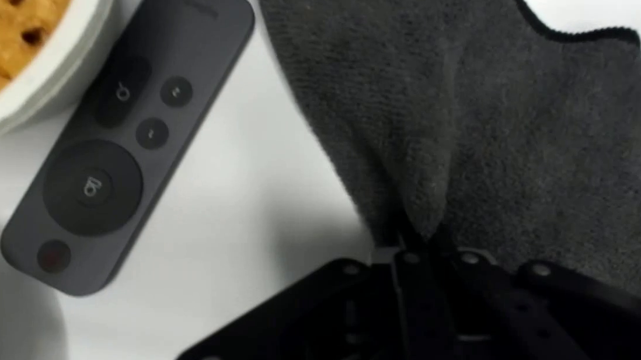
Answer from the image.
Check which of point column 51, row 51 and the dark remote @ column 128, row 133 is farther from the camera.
dark remote @ column 128, row 133
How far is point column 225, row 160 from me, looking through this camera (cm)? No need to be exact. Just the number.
18
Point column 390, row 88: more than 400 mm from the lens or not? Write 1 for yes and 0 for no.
0
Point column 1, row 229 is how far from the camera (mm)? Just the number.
177
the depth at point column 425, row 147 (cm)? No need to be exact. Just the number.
15
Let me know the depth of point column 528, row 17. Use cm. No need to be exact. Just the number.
19
